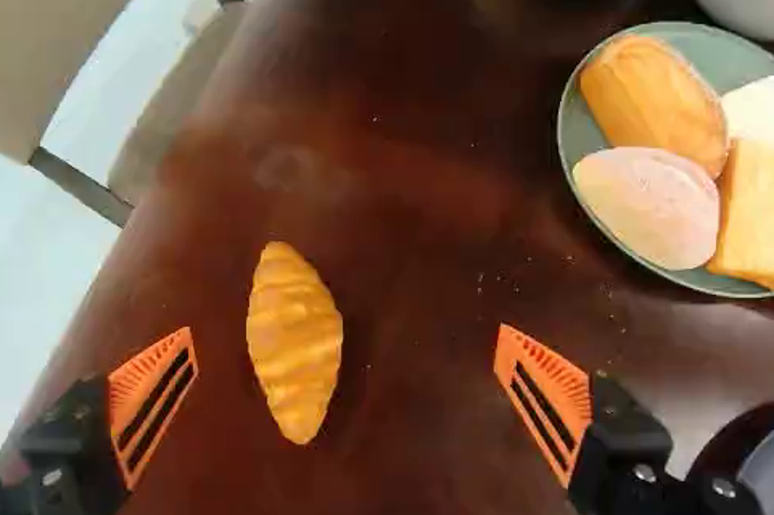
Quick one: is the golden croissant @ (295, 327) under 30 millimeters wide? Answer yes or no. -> no
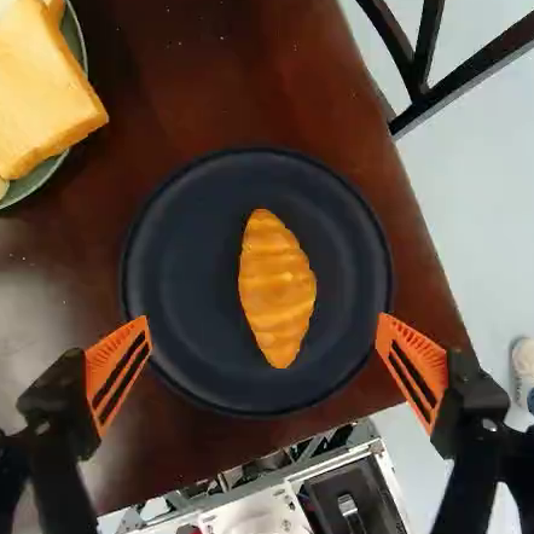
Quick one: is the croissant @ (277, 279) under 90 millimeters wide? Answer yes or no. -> yes
